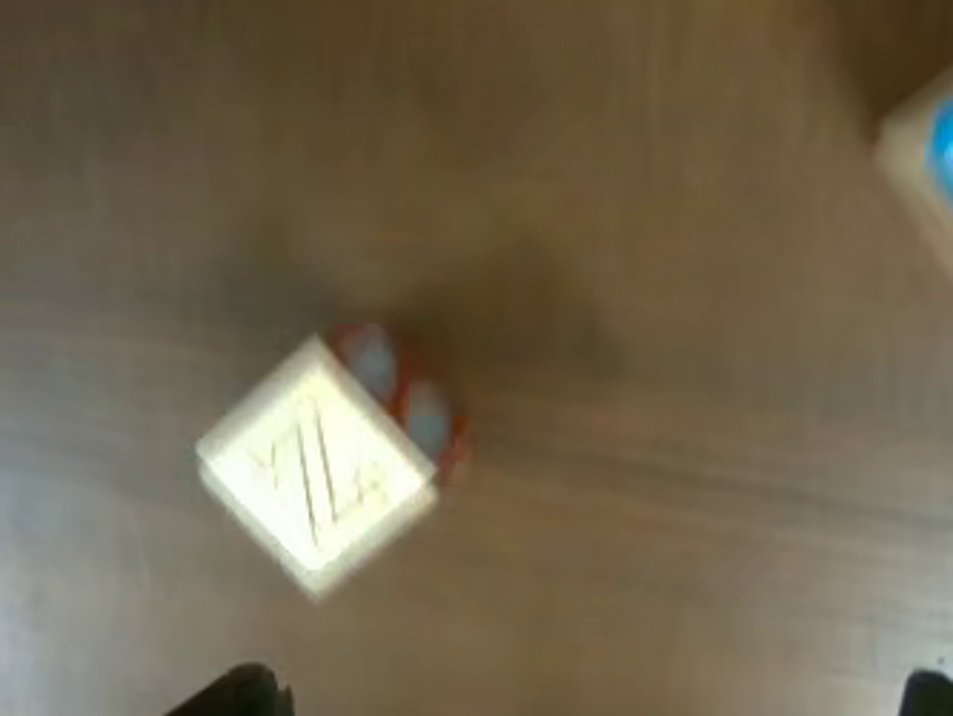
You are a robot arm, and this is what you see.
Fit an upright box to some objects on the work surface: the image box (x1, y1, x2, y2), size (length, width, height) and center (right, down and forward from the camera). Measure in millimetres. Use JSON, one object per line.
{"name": "wooden toy block", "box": [197, 326, 466, 599], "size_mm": [33, 32, 31], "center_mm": [-23, 16, 171]}

